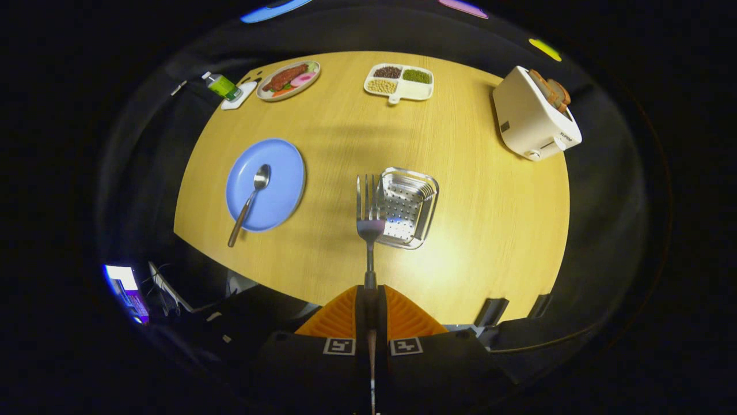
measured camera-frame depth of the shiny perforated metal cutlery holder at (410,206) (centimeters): 30.6
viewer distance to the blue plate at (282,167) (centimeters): 34.5
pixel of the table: (489,230)
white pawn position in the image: Not in frame
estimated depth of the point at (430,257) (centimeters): 30.8
